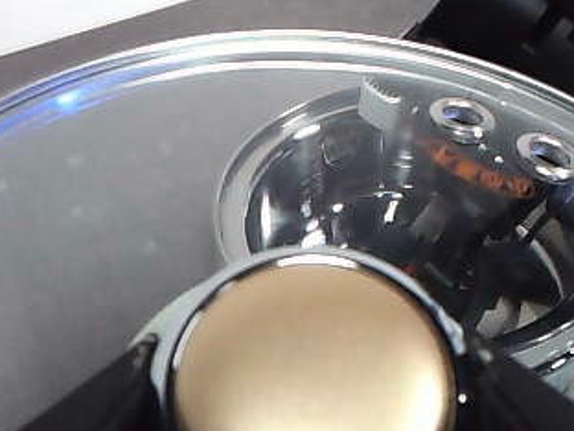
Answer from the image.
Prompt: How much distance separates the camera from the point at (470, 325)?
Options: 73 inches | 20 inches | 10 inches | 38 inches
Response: 10 inches

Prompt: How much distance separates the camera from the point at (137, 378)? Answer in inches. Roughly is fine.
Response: 4 inches

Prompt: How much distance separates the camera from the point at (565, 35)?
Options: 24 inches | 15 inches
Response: 15 inches

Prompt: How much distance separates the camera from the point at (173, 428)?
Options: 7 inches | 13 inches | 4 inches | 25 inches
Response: 4 inches

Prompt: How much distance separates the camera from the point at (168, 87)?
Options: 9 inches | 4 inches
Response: 9 inches

